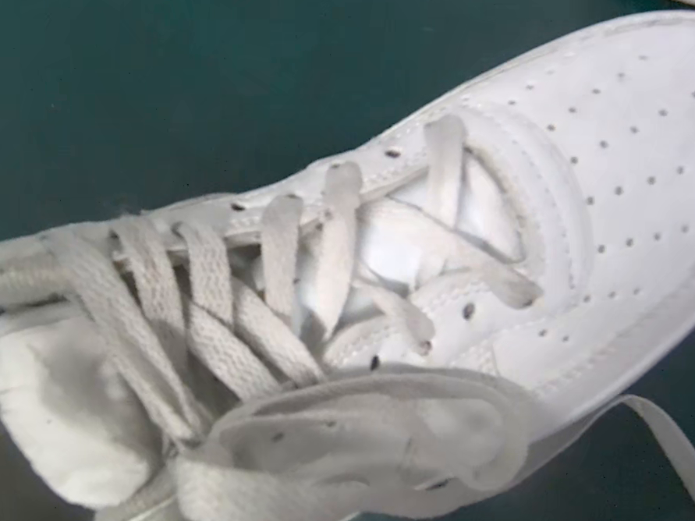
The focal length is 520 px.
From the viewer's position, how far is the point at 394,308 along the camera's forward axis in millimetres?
120

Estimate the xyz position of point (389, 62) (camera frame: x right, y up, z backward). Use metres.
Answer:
(0.017, 0.086, -0.263)

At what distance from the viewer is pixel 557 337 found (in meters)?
0.143

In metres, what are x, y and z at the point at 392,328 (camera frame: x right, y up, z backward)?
(0.009, -0.014, -0.119)

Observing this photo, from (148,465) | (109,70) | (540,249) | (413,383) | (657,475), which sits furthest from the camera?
(109,70)

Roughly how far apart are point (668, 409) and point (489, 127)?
0.128 meters

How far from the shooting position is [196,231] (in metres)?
0.110

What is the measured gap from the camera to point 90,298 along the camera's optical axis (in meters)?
0.089

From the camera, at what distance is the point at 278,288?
110mm

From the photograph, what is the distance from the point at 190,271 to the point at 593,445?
6.65 inches

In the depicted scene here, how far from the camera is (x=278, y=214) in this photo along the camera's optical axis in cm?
11.7

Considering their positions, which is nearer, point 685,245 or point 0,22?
point 685,245

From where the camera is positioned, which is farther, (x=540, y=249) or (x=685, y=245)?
(x=685, y=245)

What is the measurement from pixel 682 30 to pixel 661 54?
0.011m

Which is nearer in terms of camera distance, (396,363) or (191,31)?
(396,363)

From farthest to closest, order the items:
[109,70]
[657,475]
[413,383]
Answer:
[109,70], [657,475], [413,383]

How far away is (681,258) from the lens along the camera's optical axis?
0.159 metres

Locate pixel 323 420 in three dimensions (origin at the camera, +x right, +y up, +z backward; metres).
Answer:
(-0.005, -0.030, -0.104)

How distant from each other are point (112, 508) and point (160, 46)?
24.5cm

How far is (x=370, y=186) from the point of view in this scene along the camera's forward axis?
13.1 centimetres

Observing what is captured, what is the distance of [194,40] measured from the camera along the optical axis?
0.902ft

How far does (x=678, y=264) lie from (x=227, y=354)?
4.95 inches

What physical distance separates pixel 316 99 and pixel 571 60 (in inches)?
4.67
